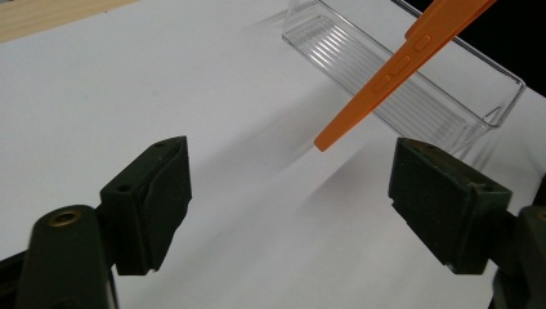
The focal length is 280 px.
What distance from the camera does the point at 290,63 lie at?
347 mm

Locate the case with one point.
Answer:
[451,102]

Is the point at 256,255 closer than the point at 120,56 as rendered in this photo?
Yes

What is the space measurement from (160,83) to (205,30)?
0.341 feet

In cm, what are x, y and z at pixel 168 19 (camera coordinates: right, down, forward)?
(-13.0, -16.8, 34.7)

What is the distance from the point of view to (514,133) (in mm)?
362

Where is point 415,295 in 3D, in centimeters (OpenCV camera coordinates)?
(12.0, 11.9, 23.2)

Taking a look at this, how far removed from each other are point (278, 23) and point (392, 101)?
0.185m

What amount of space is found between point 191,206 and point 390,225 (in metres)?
0.183

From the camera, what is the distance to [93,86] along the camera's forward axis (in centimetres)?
27.7

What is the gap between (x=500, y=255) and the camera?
6.9 centimetres

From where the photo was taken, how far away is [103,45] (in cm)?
30.6

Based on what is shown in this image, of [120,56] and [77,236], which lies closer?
[77,236]

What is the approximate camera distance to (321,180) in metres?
0.271

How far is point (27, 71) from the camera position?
10.69 inches

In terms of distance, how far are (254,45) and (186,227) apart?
0.239 meters

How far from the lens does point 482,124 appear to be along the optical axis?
25.8 cm
